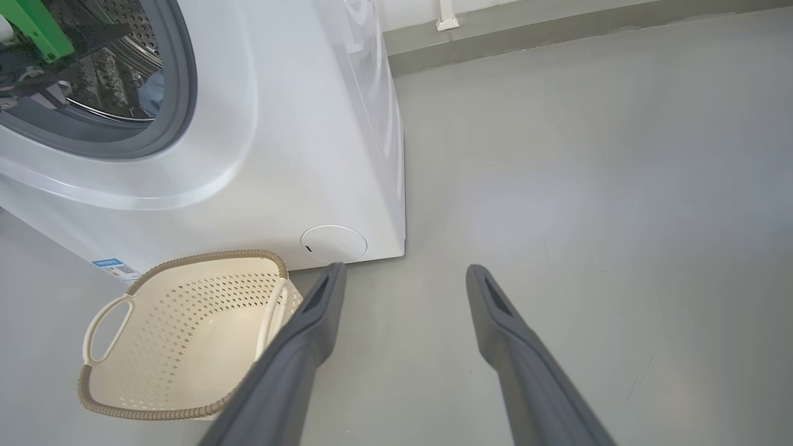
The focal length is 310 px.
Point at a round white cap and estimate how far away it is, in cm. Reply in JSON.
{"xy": [334, 243], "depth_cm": 48.3}
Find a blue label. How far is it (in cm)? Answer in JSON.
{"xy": [115, 267], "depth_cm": 54.7}
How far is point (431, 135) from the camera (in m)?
0.749
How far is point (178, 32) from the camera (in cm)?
27.2
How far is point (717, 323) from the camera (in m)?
0.355
